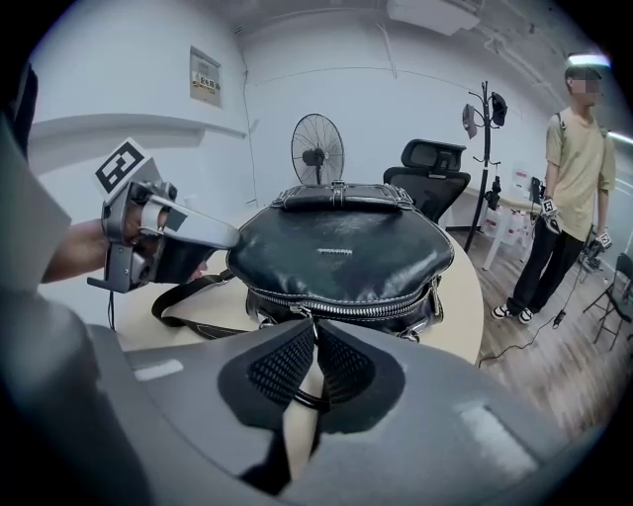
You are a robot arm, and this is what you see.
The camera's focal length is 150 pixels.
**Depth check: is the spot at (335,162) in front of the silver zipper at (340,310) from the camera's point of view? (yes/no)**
no

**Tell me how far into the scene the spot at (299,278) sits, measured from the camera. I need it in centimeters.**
14 centimeters

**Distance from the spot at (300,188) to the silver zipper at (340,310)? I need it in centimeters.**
26 centimeters

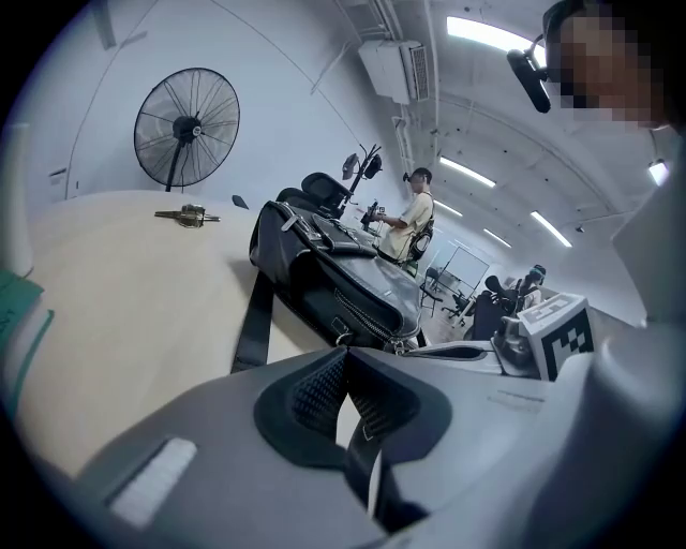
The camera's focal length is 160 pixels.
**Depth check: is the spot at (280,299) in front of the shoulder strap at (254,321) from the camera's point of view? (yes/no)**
no

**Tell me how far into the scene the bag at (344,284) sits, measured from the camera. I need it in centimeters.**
20 centimeters

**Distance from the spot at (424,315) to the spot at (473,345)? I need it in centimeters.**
299 centimeters

